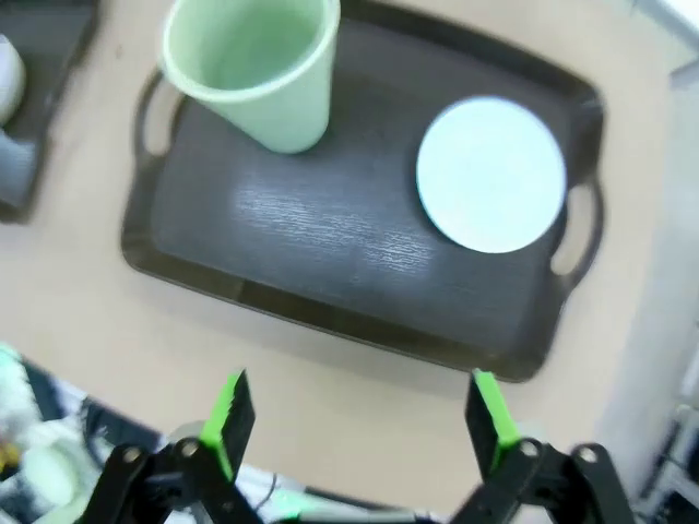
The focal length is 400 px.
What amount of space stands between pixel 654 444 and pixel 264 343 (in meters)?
1.837

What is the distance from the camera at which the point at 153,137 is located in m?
0.330

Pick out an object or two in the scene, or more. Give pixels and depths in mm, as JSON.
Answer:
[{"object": "blue bowl", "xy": [492, 175], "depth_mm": 279}]

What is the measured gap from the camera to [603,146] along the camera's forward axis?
326mm

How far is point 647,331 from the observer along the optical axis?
1233 mm

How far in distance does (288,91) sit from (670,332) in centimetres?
173.4

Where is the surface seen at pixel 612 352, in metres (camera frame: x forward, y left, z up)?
(0.337, -0.267, -0.084)

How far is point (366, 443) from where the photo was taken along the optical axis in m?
0.344

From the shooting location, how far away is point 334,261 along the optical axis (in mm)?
331

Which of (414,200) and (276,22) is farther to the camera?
(414,200)

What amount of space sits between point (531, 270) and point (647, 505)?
69.87 inches

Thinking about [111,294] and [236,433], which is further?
[111,294]

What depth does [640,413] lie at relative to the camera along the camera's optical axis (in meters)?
1.253

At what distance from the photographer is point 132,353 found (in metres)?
0.345

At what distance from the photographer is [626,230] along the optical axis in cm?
33.1

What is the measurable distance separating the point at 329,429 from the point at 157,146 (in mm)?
308

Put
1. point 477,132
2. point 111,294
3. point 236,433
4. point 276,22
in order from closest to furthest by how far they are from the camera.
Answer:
point 236,433 → point 276,22 → point 477,132 → point 111,294

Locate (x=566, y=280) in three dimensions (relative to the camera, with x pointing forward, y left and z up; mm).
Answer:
(311, -188, -9)
